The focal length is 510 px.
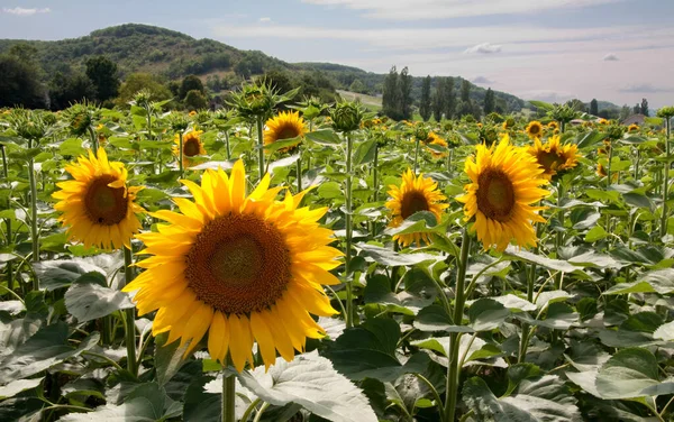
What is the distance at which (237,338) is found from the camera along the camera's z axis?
4.45 ft

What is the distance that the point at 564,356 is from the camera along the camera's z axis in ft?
8.07

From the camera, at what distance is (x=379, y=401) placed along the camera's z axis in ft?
6.79

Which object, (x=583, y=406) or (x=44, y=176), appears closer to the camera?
(x=583, y=406)

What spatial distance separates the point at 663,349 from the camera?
270 centimetres

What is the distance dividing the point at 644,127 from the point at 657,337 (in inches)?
506

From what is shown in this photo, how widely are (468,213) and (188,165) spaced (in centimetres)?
330

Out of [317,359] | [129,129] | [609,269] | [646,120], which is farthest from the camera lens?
[129,129]

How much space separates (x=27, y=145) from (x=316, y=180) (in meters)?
2.06

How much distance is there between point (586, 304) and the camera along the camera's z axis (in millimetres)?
2785

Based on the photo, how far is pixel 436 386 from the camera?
2.28 m

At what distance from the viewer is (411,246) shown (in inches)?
150

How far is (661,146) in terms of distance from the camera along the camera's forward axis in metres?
6.20

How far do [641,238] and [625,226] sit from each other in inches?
67.4

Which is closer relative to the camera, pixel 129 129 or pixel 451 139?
pixel 451 139

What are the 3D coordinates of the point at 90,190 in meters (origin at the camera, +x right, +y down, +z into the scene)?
(-1.20, -0.10, 2.50)

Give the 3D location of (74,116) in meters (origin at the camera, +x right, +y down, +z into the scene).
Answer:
(-1.65, -0.60, 3.23)

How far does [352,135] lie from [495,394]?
1529 mm

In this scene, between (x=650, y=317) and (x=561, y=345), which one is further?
(x=561, y=345)

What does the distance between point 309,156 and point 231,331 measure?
3.71 meters

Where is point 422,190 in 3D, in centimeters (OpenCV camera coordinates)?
(58, -14, 348)

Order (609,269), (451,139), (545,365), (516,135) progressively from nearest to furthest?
(545,365) → (609,269) → (451,139) → (516,135)

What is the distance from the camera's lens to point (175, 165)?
4359 mm
